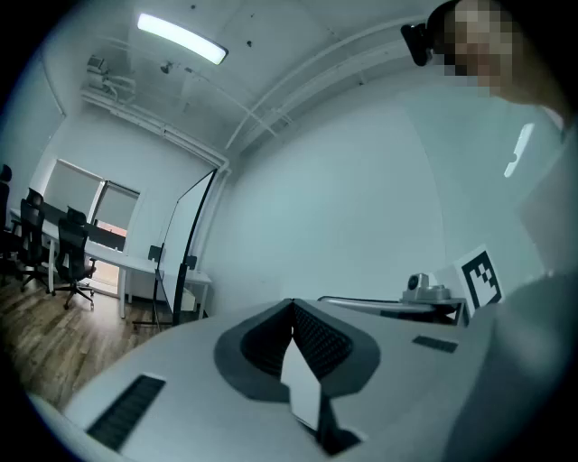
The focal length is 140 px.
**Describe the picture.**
A fisheye view across a pale tabletop shows a white-walled room with black office chairs, desks by a window, a standing whiteboard, and a partly visible person whose face is pixelated.

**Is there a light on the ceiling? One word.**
Yes

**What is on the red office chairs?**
The office chairs are black, not red.

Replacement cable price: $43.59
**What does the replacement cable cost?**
$43.59

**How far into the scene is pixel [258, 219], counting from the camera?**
approximately 1617 mm

